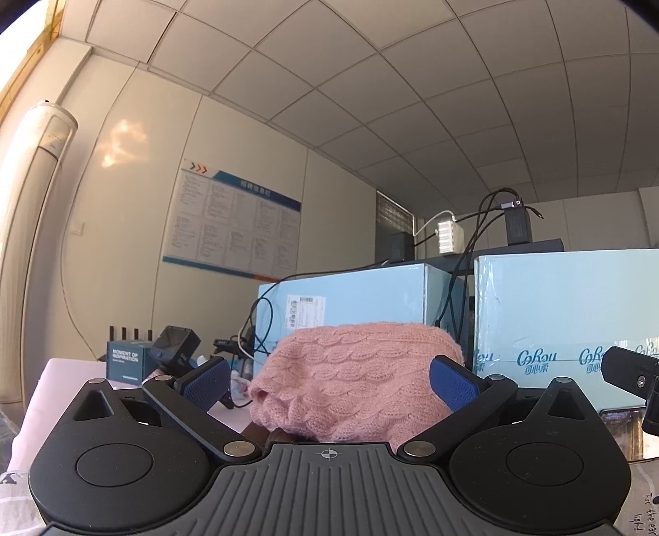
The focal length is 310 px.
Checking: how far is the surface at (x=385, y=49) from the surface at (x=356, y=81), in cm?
39
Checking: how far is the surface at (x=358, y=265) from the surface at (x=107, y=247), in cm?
244
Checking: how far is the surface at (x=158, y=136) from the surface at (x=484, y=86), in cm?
239
